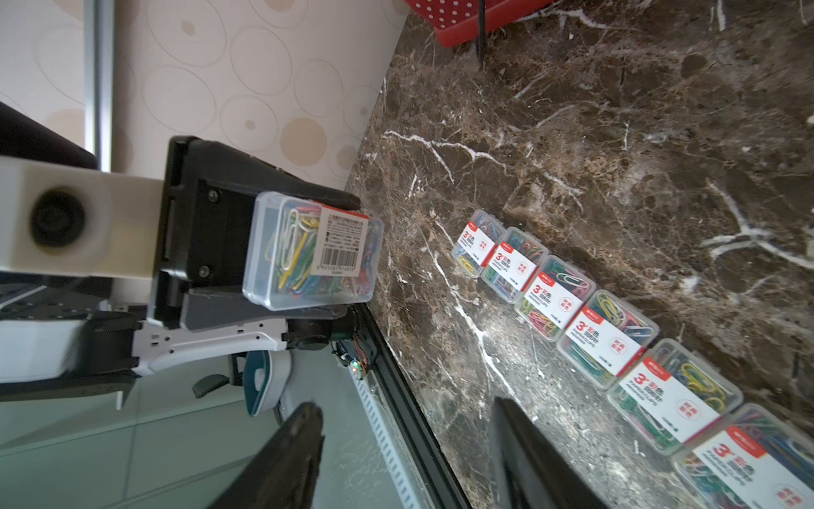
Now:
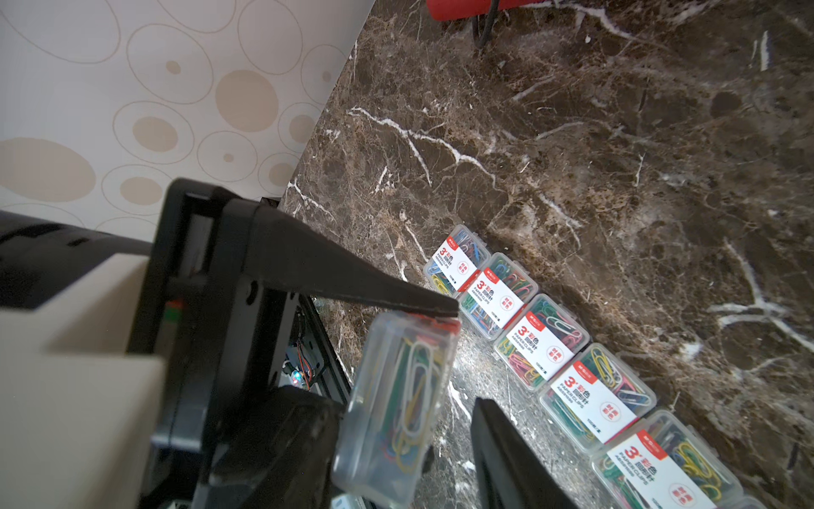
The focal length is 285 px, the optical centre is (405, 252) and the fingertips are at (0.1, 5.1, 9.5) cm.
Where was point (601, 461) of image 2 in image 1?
[618, 395]
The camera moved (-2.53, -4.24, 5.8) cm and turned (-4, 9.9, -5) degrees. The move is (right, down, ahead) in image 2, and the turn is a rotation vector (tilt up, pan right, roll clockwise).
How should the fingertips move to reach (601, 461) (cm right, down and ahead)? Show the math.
In image 1: (618, 395)
Lens distortion: small
Corrected for the turn = (618, 395) rotated by (4, -9.9, 5) degrees = (534, 372)
Disparity in y = 372 - 461 = -89 px
Pixels from centre = 372 - 252 = 120 px
Depth = (focal length * move down - pixels from centre * move ahead) / disparity = (285 * (-4.24) - 120 * 5.8) / (-89) = (-1208.4 - 696) / (-89) = -1904.4 / (-89) = 21.4 cm
Right of the camera ≈ 14.7 cm
Down from the camera ≈ 14.7 cm
From the fingertips = (right, down, depth) - fingertips = (14.7, 14.7, 21.4) - (0.1, 5.1, 9.5) = (14.6, 9.6, 11.9) cm
If I closed now, would that point be between the fingertips? no
